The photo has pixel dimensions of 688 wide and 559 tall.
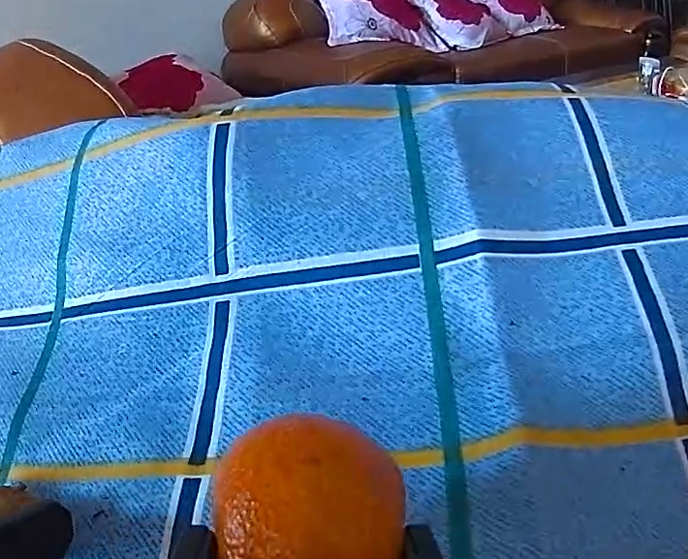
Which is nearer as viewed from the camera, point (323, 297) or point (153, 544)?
point (153, 544)

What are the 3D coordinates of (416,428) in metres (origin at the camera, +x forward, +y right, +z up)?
(0.175, 0.022, -0.045)

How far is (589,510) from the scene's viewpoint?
14.1cm

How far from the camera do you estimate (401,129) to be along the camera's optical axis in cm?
24.5

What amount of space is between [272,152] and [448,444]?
0.455ft

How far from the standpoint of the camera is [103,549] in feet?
0.50

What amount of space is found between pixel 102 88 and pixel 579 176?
3.678ft

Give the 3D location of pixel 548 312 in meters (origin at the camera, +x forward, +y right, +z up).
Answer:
(0.197, 0.071, -0.009)

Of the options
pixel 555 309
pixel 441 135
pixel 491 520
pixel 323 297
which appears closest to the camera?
pixel 491 520

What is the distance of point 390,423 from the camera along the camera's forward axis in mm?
178

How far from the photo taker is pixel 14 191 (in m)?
0.27

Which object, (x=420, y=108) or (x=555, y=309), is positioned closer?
(x=555, y=309)

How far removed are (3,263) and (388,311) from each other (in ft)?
0.61

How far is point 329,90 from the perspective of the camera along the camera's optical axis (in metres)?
0.27

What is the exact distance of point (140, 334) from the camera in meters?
0.22

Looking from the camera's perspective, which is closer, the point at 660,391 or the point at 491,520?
the point at 491,520

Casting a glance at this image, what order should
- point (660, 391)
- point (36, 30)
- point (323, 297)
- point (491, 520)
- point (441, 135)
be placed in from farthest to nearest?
point (36, 30), point (441, 135), point (323, 297), point (660, 391), point (491, 520)

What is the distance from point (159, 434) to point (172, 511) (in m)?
0.03

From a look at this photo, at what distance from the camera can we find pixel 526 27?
8.087 feet

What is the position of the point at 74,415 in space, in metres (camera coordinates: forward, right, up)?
(0.198, -0.099, -0.047)

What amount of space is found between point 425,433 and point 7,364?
0.570 ft

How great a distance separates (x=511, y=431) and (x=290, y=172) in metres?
0.13

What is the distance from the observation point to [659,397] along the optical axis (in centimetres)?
16.7
